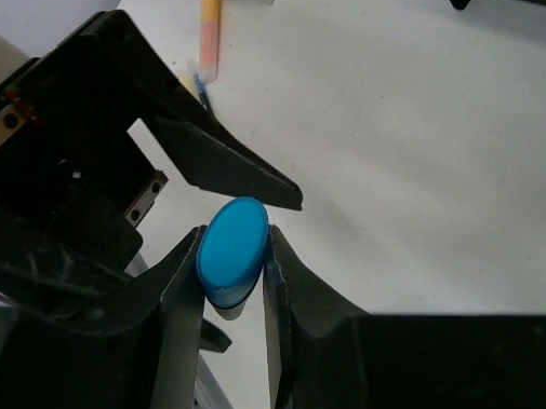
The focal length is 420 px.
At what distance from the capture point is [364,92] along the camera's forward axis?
360mm

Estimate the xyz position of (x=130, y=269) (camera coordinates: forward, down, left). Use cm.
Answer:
(51.8, 8.0, 17.6)

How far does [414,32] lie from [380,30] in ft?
0.11

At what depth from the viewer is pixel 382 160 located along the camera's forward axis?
336 mm

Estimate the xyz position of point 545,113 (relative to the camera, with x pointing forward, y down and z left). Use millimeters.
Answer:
(273, -58, -173)

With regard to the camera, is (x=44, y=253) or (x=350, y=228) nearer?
(x=44, y=253)

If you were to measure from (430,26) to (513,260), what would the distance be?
0.19 metres

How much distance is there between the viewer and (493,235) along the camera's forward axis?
27.7 centimetres

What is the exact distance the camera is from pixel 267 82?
435mm

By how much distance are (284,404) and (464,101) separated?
0.29m

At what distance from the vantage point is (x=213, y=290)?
0.10 m

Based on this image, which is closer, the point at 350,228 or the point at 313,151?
the point at 350,228

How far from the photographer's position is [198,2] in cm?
54.7

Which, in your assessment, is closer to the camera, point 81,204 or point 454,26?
point 81,204

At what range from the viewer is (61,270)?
151 millimetres

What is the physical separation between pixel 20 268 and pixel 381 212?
25.2 cm

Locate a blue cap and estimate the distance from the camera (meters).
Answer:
(232,249), 0.103 meters

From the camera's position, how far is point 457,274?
286 millimetres
